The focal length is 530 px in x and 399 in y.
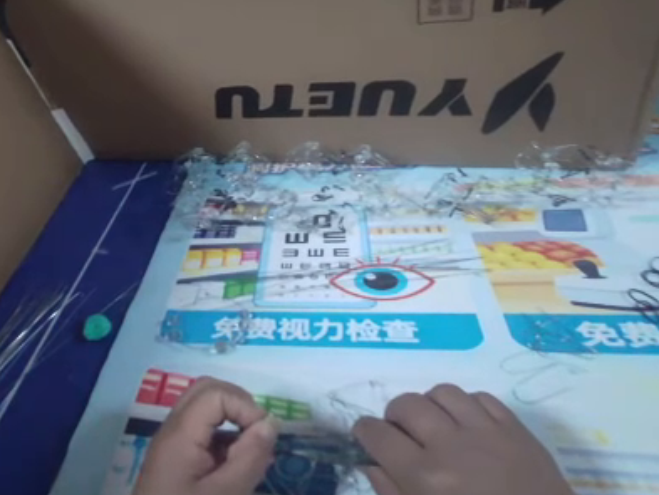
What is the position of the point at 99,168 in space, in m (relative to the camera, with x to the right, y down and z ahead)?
(-0.324, -0.143, 0.695)

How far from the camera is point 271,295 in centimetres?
48.8

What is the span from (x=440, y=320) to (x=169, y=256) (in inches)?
10.22

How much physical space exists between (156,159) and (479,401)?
552 millimetres

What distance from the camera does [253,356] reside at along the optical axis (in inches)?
17.41

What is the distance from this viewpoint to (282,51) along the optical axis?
511mm

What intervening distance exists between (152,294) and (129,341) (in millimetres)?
61

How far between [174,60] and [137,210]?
0.240 metres

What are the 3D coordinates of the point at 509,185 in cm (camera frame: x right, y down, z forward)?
(17.0, -8.5, 55.2)

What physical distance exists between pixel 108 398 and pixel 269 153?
38.7cm

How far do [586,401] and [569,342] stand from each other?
5.4 centimetres

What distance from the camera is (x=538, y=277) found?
49.5cm

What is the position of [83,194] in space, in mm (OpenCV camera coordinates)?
(-320, -87, 646)

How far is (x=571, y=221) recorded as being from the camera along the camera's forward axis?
1.795 feet

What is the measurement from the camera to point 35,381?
1.428 ft

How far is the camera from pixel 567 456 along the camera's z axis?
0.388m

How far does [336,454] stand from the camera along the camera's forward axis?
33.6cm

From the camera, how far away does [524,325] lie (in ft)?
1.506
